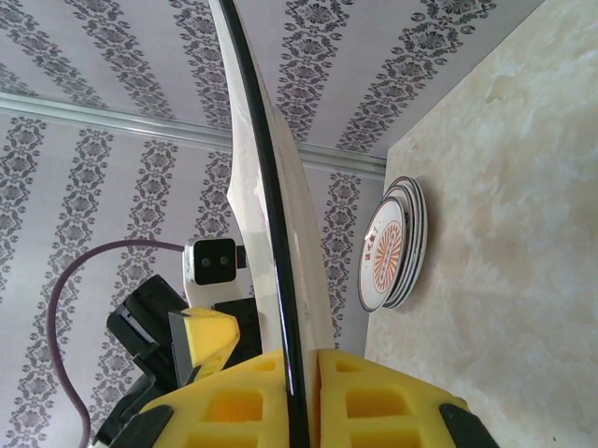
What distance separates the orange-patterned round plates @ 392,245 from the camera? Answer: 549 mm.
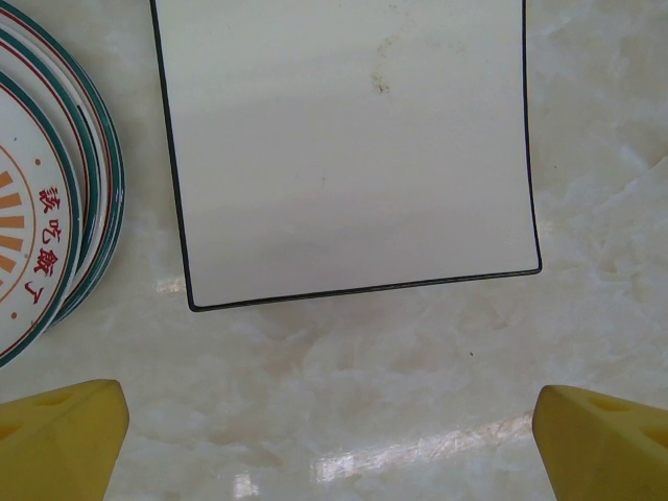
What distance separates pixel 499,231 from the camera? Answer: 273 mm.
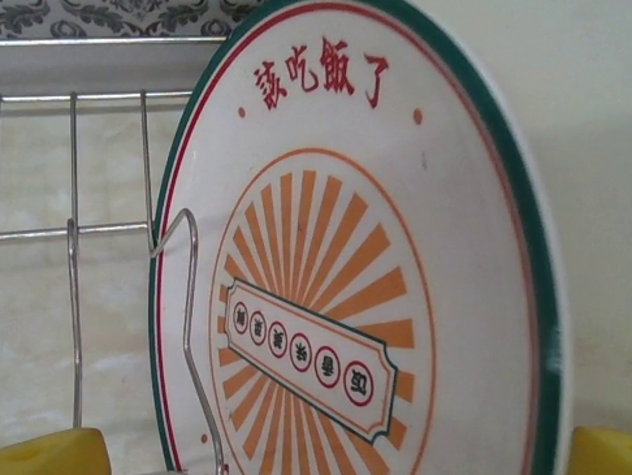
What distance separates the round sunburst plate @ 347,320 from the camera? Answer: 132 mm.
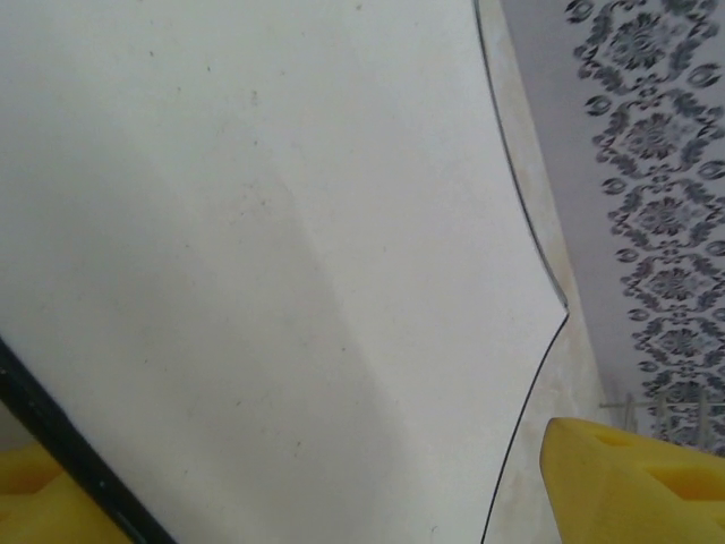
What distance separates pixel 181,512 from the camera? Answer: 117 mm.
